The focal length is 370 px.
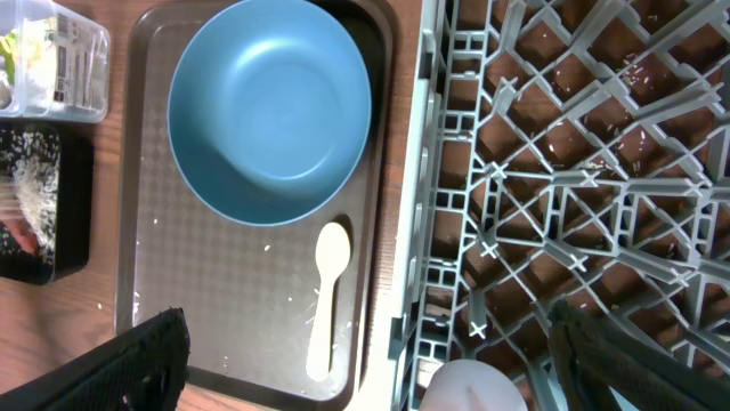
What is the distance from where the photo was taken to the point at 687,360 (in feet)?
0.91

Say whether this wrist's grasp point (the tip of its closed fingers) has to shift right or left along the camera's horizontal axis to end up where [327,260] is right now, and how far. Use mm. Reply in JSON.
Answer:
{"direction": "left", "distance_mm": 32}

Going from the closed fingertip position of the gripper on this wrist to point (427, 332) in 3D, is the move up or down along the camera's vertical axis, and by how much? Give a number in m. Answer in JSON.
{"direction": "down", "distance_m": 0.081}

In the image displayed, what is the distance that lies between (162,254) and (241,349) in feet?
0.47

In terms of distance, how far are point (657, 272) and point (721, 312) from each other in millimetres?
62

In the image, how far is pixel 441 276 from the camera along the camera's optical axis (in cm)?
32.2

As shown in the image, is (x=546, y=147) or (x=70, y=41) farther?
(x=70, y=41)

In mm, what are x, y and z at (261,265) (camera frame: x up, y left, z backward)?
(-64, 104, -386)

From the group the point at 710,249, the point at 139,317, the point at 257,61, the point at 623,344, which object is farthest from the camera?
the point at 139,317

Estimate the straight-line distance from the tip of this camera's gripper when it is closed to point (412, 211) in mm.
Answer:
157

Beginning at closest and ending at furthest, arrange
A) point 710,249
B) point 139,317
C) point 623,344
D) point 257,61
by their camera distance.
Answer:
point 623,344
point 710,249
point 257,61
point 139,317

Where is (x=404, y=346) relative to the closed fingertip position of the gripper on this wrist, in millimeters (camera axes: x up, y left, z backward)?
(-73, -33, -184)

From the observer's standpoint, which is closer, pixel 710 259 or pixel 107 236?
pixel 710 259

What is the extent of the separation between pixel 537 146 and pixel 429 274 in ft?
0.47

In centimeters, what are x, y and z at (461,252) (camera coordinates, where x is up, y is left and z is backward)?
(-4.2, -8.6, -31.8)

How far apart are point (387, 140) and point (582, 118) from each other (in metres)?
0.16

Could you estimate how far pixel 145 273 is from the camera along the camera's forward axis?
429 millimetres

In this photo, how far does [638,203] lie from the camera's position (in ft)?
0.93

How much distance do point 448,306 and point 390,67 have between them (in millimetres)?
223

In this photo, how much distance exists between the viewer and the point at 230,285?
1.303 ft

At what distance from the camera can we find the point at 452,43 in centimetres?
30.8

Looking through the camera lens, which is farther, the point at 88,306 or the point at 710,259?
the point at 88,306

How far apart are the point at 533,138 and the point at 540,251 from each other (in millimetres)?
92

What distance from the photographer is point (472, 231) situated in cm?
31.9

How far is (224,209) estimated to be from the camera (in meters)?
0.35

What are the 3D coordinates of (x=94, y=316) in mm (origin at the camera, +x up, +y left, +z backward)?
(-141, 333, -457)

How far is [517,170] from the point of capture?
0.30m
